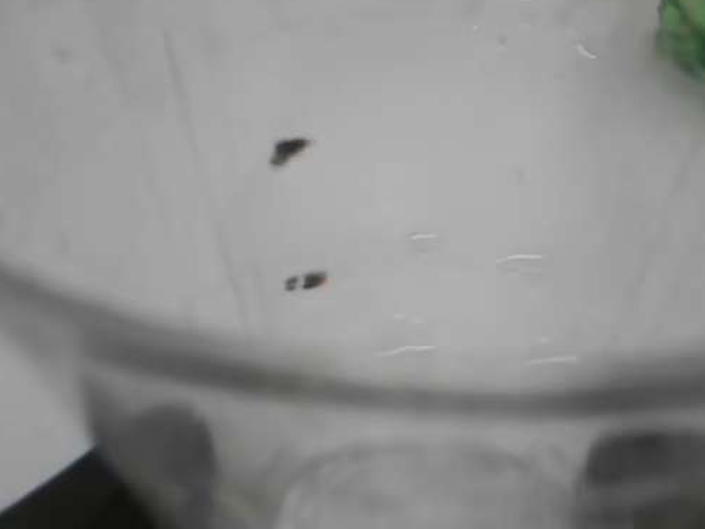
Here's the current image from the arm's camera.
required vertical gripper shift to the cup at pixel [405, 265], wrist frame: 0.01 m up
the cup at pixel [405, 265] approach depth from the jaw tips: 0.06 m
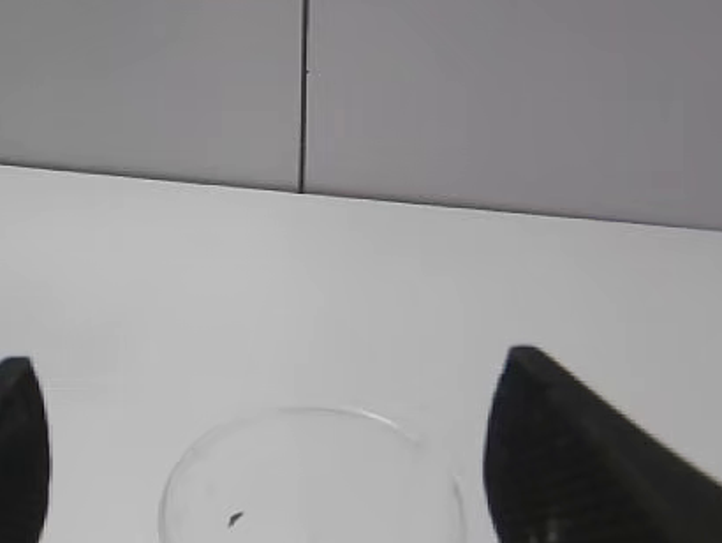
required vertical gripper shift to the cup at pixel [312, 533], wrist frame: 0.15 m down
the cup at pixel [312, 533] approach depth from the jaw tips: 0.14 m
